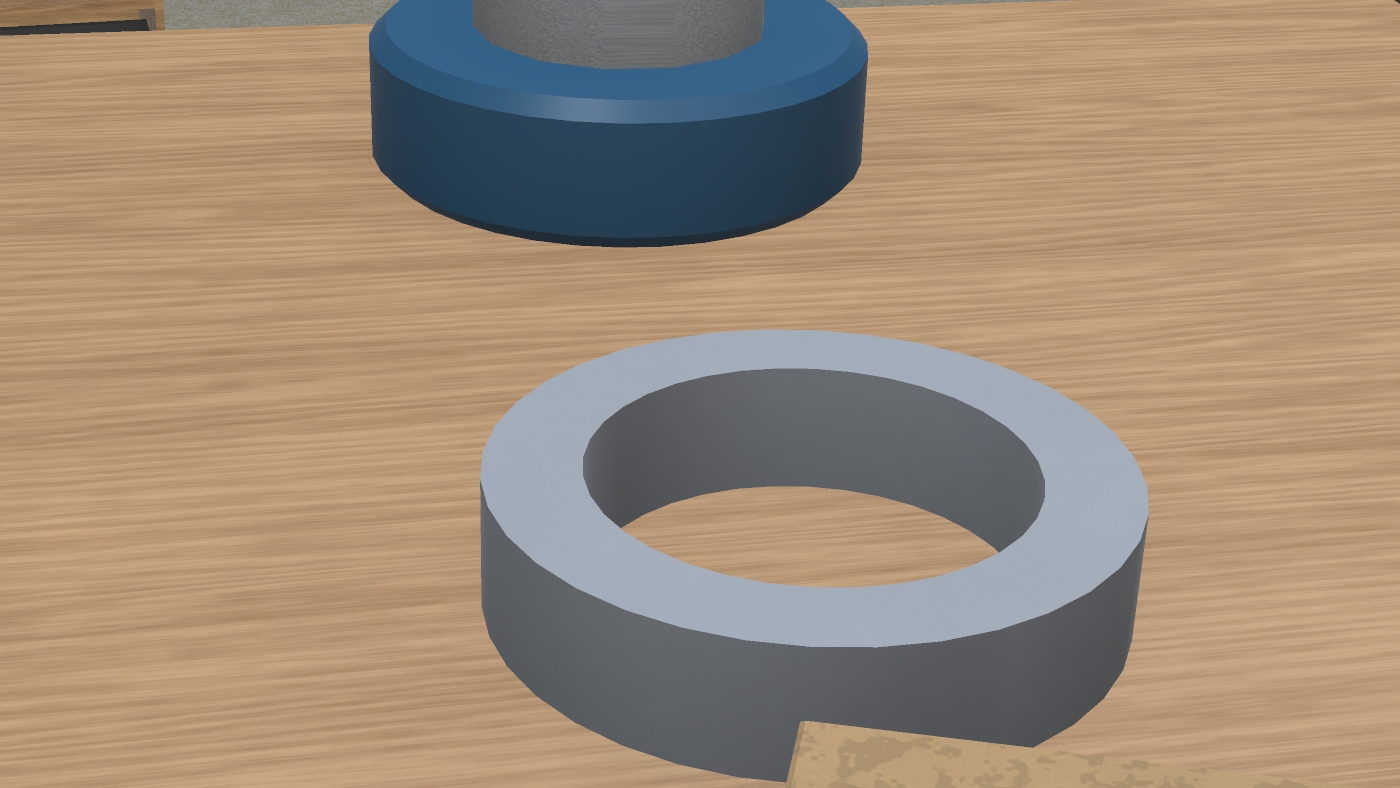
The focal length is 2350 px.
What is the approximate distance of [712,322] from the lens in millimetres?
495

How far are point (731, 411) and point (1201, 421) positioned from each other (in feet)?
0.33

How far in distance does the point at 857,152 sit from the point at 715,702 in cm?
24.4

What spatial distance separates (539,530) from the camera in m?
0.36

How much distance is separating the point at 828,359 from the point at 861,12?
0.29 meters

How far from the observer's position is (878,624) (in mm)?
343

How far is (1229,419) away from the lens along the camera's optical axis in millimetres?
461

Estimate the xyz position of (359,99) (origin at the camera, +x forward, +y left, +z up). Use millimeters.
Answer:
(614, 89, 77)

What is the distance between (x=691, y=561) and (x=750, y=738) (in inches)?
2.53

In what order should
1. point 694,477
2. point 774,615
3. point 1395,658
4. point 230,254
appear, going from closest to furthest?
point 774,615 → point 1395,658 → point 694,477 → point 230,254

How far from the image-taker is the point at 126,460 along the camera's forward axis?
0.43 meters

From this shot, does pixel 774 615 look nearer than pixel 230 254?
Yes

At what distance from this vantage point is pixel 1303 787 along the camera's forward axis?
0.30 metres

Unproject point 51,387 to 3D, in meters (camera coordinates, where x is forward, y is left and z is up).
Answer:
(0.457, 0.126, 0.001)

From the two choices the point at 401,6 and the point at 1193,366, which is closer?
the point at 1193,366

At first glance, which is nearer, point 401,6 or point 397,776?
point 397,776

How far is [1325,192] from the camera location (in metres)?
0.57

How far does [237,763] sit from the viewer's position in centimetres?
34.8

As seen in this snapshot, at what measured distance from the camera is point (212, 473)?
16.85 inches

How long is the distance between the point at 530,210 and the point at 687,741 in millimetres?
201

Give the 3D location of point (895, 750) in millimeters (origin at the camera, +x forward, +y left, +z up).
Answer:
(303, -25, -46)

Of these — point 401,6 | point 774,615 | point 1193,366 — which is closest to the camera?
point 774,615

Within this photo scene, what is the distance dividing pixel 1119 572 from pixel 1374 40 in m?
0.38
